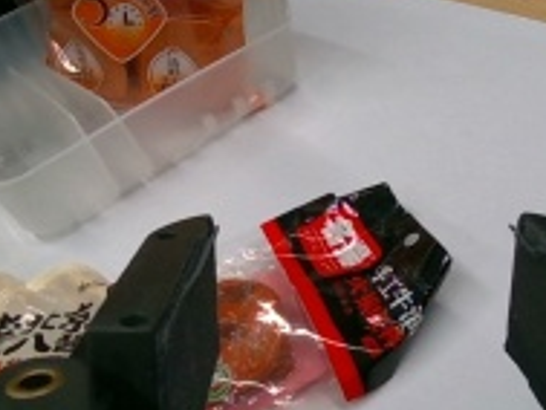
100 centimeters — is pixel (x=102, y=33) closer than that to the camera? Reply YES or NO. YES
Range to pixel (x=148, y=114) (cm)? 38.5 centimeters
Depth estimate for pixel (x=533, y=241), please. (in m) 0.091 meters
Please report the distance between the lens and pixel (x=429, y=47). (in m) 0.453 meters
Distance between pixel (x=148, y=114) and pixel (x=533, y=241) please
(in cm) 32.1 centimeters
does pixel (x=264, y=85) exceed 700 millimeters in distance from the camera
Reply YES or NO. NO
